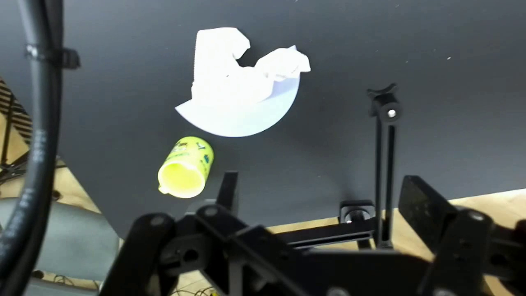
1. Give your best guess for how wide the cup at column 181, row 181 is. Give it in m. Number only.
0.084
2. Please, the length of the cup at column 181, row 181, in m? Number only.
0.125
